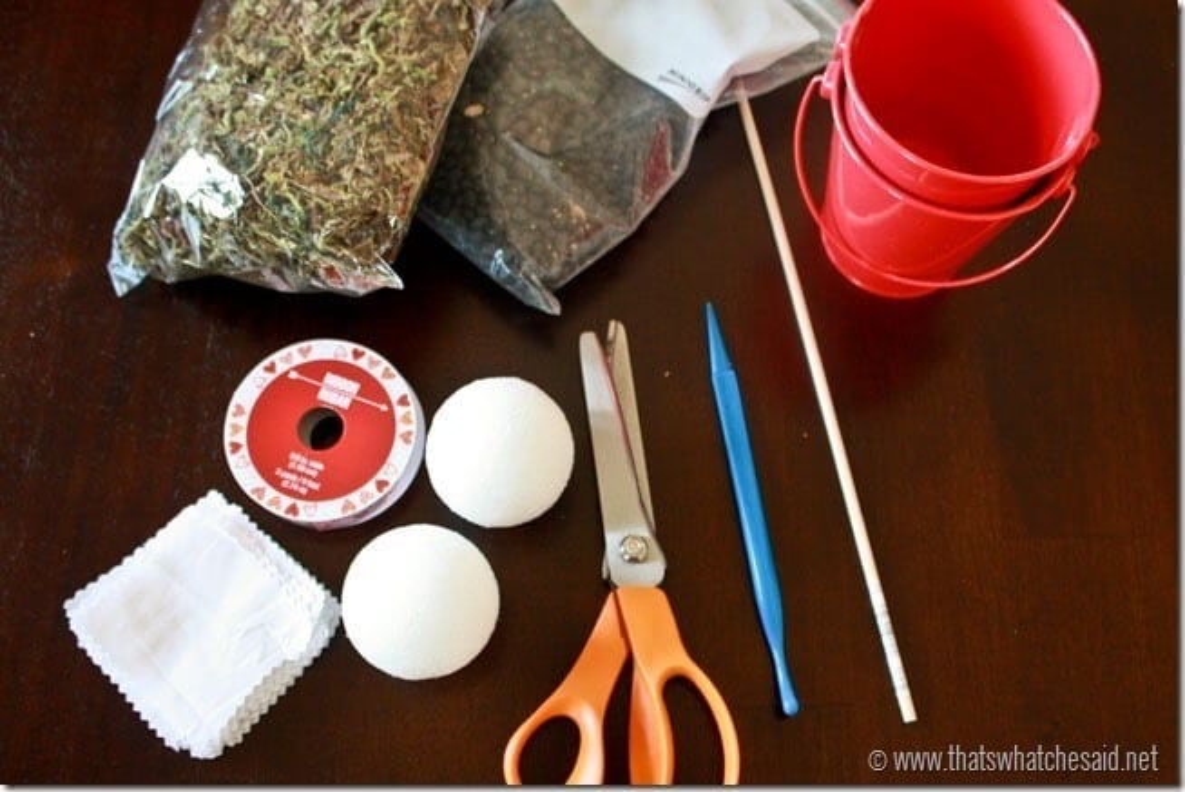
The white styrofoam ball at pixel <419, 602> — how wide is it in reality in millimetres? Leave out the unit.
Answer:
71
Please, the length of the scissors in millimetres? Leave out the unit.
Answer:
208
What is the maximum extent of the wooden skewer in millimetres? Leave out the unit.
Answer:
309
